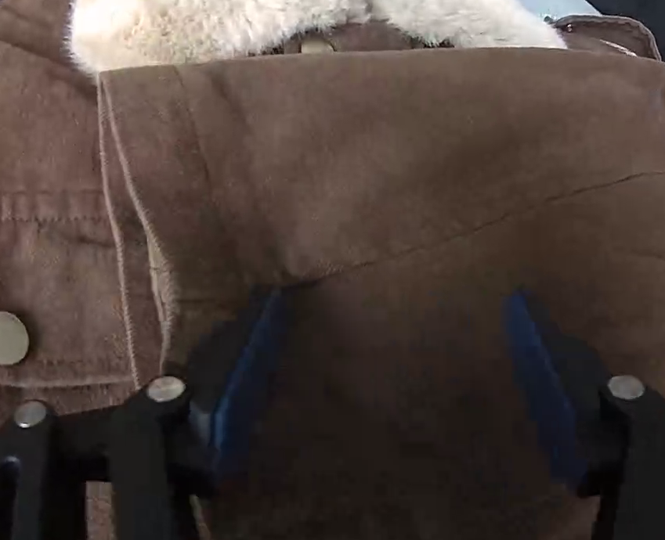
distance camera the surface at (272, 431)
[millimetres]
About 120 millimetres from the camera.
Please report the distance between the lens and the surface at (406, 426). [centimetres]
Depth: 12.7 centimetres.
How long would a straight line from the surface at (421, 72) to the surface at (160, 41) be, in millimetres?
About 96 millimetres apart.
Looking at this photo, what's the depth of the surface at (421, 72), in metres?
0.150 metres from the camera.
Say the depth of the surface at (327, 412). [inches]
The depth is 4.9 inches.
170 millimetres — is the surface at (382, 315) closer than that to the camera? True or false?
True.
